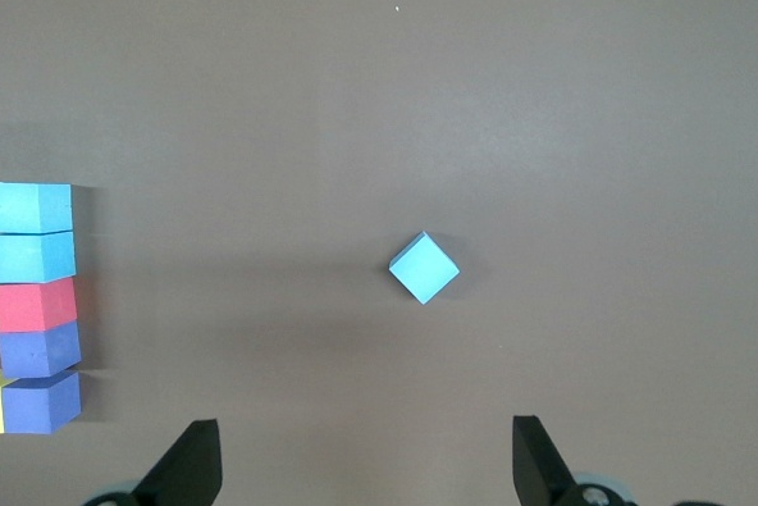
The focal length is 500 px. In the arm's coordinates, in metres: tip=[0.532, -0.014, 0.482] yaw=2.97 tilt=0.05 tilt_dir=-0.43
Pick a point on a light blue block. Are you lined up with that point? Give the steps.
Light blue block: pixel (424, 268)
Spot straight below the gripper: (404, 257)
Offset right in the image ≈ 0.024 m
Offset up in the image ≈ -0.012 m
Image right, in the arm's axes = (cos(yaw), sin(yaw)) = (cos(2.97), sin(2.97)) = (-0.985, 0.171)
Image up, in the arm's axes = (-sin(yaw), cos(yaw)) = (-0.171, -0.985)
Move = offset right * image right + offset up * image up = 0.024 * (-0.985, 0.171) + (-0.012) * (-0.171, -0.985) = (-0.022, 0.016) m
Goal = tip + move = (0.532, -0.014) + (-0.022, 0.016) = (0.510, 0.002) m
Distance to move = sqrt((-0.022)^2 + 0.016^2) = 0.027 m
Lined up (within 0.02 m)? 0.027 >= 0.02, so no
